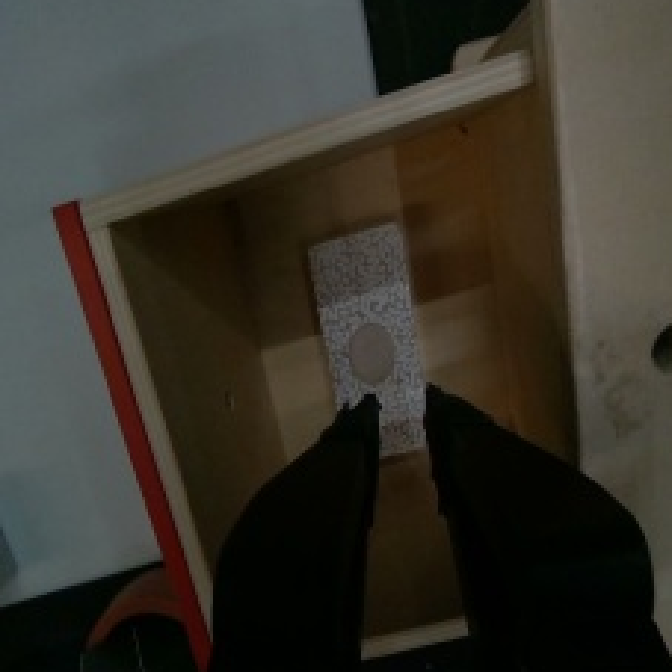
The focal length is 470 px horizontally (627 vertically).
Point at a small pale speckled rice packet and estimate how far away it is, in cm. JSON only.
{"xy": [368, 300], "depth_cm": 17.9}
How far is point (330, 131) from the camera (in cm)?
9.8
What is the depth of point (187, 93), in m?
0.189
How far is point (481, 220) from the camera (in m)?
0.192
